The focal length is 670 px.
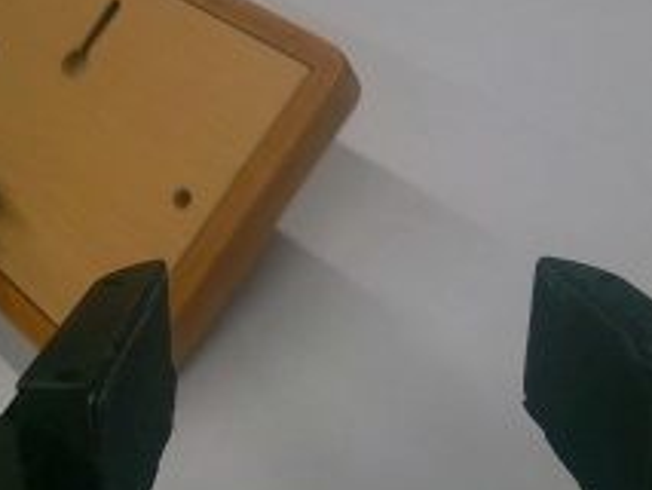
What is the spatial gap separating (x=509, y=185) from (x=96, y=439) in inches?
8.57

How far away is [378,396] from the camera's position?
204mm

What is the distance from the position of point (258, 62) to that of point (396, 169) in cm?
9.0

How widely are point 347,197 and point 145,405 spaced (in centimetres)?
17.8

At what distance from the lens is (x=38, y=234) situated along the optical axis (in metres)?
0.205

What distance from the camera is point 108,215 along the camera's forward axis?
197 mm

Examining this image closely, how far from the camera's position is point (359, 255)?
237 mm

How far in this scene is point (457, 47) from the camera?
311mm

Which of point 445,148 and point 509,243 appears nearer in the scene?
point 509,243

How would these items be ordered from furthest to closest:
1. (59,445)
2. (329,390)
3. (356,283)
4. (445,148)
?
(445,148) > (356,283) > (329,390) > (59,445)

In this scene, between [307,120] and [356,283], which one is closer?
[307,120]

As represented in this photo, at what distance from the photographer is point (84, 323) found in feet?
0.264

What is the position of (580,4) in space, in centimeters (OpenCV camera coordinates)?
(12.4, -11.8, 33.3)

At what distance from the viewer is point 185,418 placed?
0.198 m

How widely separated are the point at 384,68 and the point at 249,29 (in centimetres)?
12.0

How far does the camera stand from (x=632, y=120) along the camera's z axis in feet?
0.928

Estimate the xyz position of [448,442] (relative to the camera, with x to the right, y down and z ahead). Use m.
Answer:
(0.036, 0.058, 0.196)

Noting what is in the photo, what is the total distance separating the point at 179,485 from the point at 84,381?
0.429 ft

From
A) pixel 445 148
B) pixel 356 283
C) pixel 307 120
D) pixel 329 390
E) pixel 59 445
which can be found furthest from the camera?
pixel 445 148

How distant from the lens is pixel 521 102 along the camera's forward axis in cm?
28.9

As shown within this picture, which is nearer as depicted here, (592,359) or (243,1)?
(592,359)

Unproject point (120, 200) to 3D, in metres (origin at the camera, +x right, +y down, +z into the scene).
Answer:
(-0.061, -0.013, 0.197)
